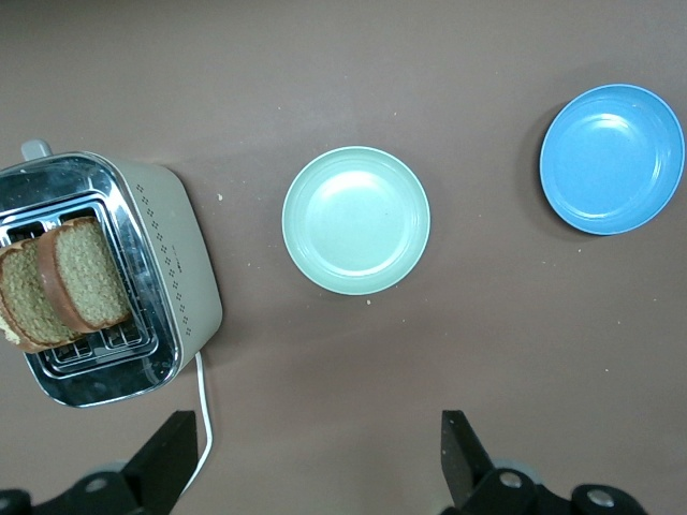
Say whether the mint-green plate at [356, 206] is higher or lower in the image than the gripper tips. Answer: Higher.
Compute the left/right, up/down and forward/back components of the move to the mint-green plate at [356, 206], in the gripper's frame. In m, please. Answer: 0.023 to the right, 0.102 up, 0.418 forward
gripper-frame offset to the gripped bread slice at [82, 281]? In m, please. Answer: 0.232 to the left, 0.026 up, 0.215 forward
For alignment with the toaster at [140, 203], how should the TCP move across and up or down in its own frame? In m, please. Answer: 0.197 to the left, 0.099 up
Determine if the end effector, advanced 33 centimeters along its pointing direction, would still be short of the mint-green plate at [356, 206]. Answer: Yes.
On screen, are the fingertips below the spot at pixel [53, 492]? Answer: No.
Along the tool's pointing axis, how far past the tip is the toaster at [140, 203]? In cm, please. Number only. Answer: 25.9
